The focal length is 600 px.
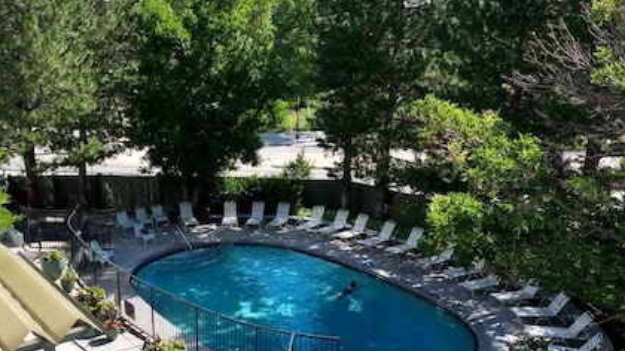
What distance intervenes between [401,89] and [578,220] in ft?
44.3

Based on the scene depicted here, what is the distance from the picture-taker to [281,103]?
73.6 ft

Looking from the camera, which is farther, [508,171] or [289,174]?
[289,174]

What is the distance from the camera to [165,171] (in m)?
22.1

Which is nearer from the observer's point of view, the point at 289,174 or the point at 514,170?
the point at 514,170

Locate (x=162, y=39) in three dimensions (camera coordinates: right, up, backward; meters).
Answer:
(-5.08, 4.60, -20.45)

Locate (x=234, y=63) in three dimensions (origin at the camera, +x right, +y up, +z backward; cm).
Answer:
(-269, 383, -2075)

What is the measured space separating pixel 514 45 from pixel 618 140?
830 centimetres

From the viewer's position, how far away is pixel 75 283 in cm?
1523

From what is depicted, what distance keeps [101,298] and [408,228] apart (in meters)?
11.9

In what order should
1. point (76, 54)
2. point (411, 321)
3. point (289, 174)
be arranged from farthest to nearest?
point (289, 174) → point (76, 54) → point (411, 321)

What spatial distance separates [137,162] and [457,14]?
23955 mm

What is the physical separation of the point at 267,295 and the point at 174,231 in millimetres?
5600

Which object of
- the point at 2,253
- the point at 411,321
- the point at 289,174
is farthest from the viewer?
the point at 289,174

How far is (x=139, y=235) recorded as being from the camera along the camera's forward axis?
20.0 metres

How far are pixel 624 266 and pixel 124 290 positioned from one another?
12.3 meters

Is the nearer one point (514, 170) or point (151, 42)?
point (514, 170)

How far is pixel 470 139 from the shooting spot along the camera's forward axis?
993 centimetres

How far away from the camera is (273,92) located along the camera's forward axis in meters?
21.5

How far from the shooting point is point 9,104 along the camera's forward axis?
18.4 metres

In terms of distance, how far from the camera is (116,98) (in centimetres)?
2196

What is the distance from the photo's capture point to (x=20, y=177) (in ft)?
75.5

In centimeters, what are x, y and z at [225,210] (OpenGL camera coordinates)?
(-329, -132, -2252)
